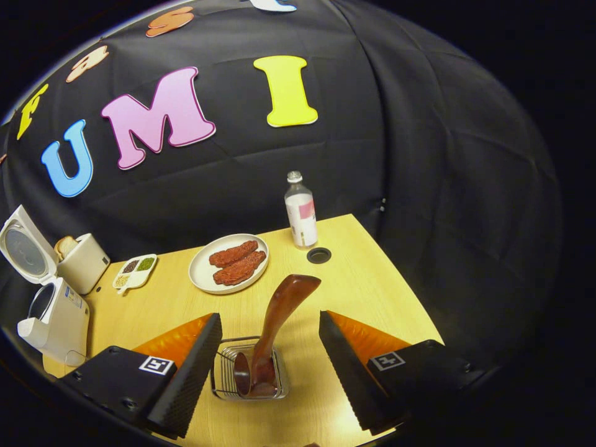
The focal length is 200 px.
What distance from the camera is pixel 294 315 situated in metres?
0.31

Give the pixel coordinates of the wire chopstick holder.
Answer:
(226, 372)

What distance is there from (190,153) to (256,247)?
374 millimetres

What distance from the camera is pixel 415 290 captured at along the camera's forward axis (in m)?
0.67

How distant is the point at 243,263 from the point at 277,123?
0.46 meters

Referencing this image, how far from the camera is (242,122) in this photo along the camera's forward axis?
0.50m

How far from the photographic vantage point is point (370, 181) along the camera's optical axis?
72.6 cm

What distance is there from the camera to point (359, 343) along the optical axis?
92mm

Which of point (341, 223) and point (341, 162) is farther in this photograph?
point (341, 162)

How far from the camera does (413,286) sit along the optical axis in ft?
2.25

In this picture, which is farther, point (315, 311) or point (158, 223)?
point (158, 223)

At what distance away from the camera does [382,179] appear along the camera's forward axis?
0.73m

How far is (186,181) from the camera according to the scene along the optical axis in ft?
1.76

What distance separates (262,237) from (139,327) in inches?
16.72

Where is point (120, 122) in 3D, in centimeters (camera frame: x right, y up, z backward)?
(-52.8, 37.4, -34.8)

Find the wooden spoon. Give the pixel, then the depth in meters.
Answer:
(277,323), 0.154 meters

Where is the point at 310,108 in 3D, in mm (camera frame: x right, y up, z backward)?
(55, 406, -526)

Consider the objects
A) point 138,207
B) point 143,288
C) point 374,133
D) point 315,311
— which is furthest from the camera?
point 374,133

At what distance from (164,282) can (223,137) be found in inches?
19.45
